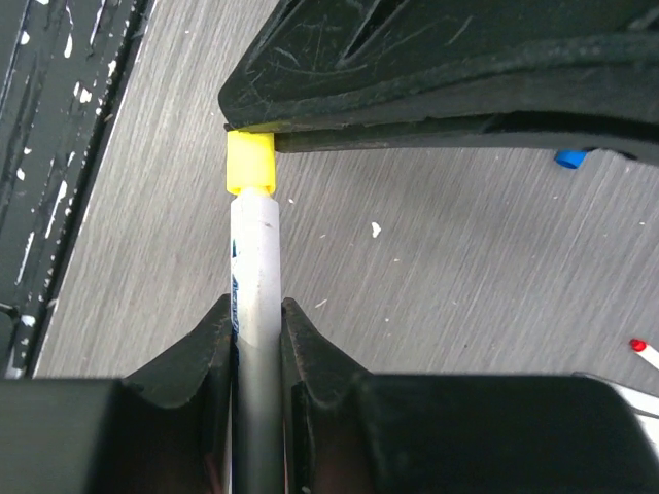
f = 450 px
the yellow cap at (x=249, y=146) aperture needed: 1.2 centimeters
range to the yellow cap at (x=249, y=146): 11.4 centimeters
